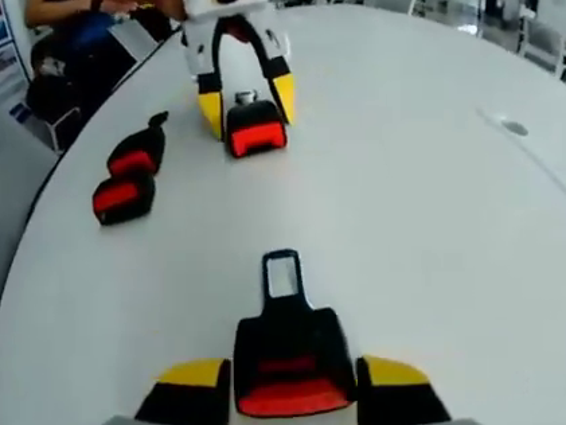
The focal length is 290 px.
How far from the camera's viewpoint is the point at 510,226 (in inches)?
6.21

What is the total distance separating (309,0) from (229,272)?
6.101 meters

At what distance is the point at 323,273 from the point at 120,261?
14.4cm

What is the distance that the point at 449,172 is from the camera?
203 millimetres

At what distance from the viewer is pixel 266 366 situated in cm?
10.1

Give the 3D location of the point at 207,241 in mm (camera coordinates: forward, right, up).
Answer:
(183, -50, -19)

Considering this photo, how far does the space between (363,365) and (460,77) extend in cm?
47.0

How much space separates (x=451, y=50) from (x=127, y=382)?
0.778 m

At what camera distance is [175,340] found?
135mm

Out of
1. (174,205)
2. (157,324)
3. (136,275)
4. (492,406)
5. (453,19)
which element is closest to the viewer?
(492,406)

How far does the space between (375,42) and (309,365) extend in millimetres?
646

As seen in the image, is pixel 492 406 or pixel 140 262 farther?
pixel 140 262

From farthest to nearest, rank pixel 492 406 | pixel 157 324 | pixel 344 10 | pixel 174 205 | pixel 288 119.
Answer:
1. pixel 344 10
2. pixel 288 119
3. pixel 174 205
4. pixel 157 324
5. pixel 492 406

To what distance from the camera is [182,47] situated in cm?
78.8

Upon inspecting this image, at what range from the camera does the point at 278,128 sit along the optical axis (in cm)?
22.7

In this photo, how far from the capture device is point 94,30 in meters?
0.726

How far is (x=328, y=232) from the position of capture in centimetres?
17.6

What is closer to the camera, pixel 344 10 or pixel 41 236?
pixel 41 236

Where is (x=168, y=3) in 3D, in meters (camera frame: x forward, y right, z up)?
(0.218, -0.117, 0.221)

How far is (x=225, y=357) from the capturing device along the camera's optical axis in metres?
0.127

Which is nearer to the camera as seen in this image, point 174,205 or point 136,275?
point 136,275

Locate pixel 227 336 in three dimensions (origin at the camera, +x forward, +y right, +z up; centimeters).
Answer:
(13.5, -2.9, -6.4)

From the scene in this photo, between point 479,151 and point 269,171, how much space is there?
0.200m
